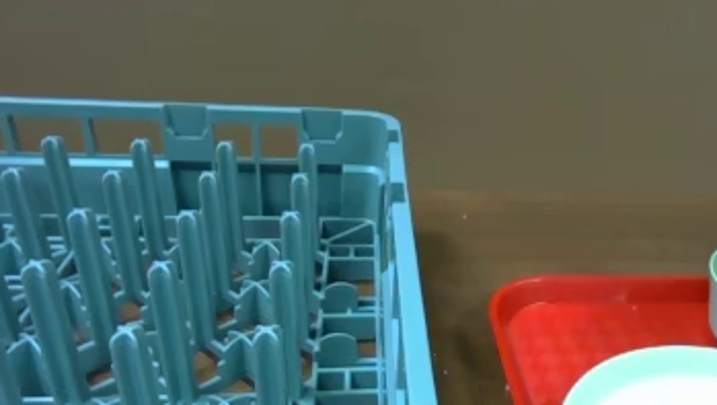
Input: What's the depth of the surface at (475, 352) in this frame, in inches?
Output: 15.8
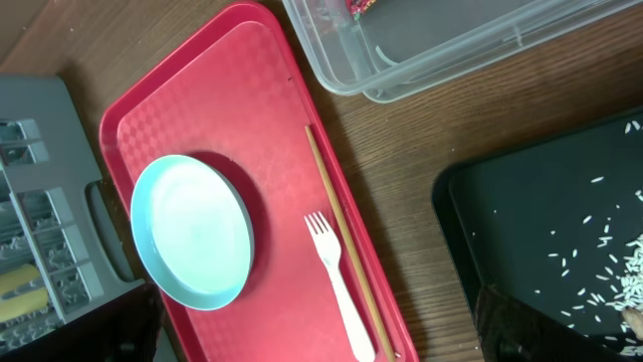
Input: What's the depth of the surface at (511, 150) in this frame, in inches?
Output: 9.4
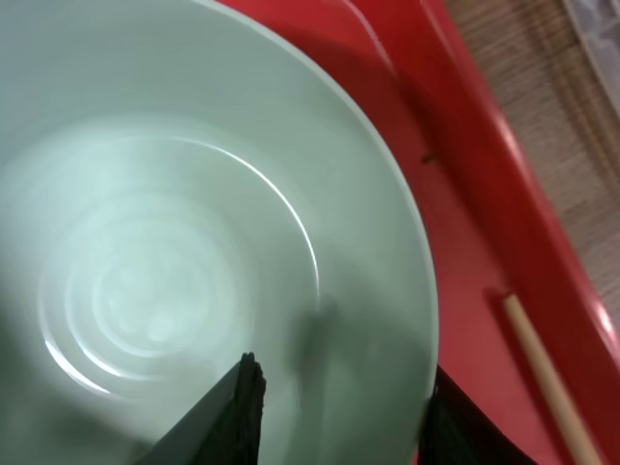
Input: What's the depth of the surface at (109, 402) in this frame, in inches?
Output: 4.4
